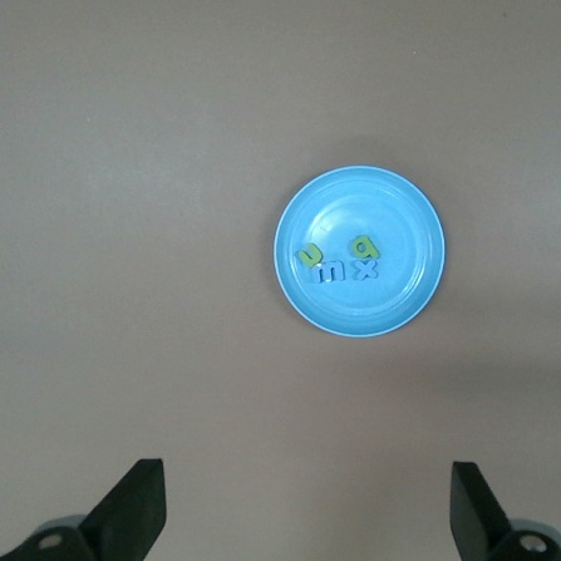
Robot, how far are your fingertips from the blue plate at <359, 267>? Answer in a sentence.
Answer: I estimate 44 centimetres.
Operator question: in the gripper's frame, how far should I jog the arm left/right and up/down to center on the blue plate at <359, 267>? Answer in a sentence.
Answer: Move the gripper 4 centimetres right and 7 centimetres up.
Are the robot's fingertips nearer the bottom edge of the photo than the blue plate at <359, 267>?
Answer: Yes.
